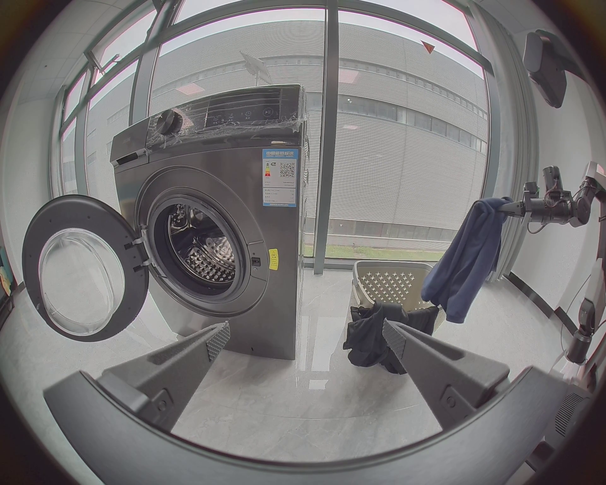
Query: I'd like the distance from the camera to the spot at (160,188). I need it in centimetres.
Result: The spot at (160,188) sits about 31.9 centimetres away.
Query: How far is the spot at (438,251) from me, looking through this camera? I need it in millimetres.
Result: Roughly 1214 millimetres.
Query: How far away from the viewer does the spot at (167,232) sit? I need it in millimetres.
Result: 445 millimetres or so.
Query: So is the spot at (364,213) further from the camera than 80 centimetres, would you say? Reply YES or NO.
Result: YES
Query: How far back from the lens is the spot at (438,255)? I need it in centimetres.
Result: 122.9 centimetres from the camera.
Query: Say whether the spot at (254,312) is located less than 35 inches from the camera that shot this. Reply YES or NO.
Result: YES
